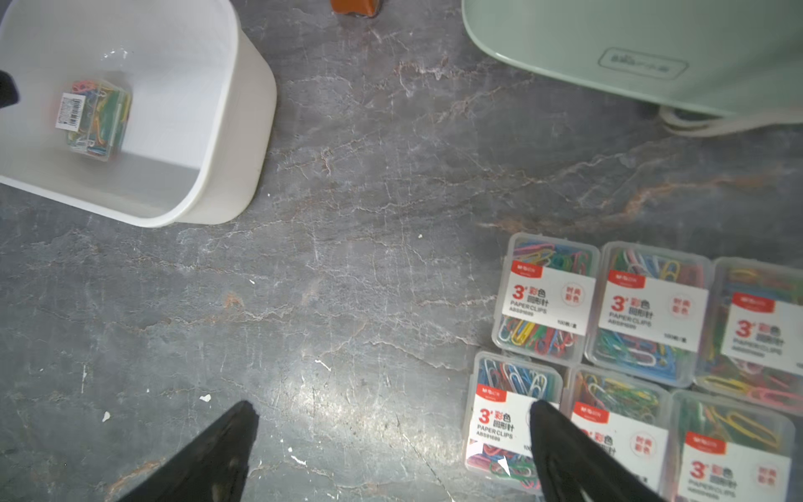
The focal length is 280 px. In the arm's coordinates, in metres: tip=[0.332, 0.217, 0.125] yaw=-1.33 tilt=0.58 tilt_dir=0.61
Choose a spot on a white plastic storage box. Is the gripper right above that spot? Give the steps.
White plastic storage box: at (174, 49)
Going straight down, the gripper lands at: (430, 336)
Offset right in the picture ~ -0.242 m
Offset up in the picture ~ 0.239 m
Picture right, in the arm's axes = (cos(yaw), sin(yaw)) = (cos(-1.33), sin(-1.33)) = (0.238, -0.971)
Picture up, in the arm's axes = (-sin(yaw), cos(yaw)) = (0.971, 0.238)
Move = offset right * picture right + offset up * picture up = -0.242 * (0.238, -0.971) + 0.239 * (0.971, 0.238) = (0.174, 0.292) m
Goal = tip + move = (0.332, 0.217) + (0.174, 0.292) = (0.506, 0.509) m
Length of the move = sqrt(0.174**2 + 0.292**2) = 0.340 m
Lined up (within 0.02 m)? 0.340 >= 0.02, so no
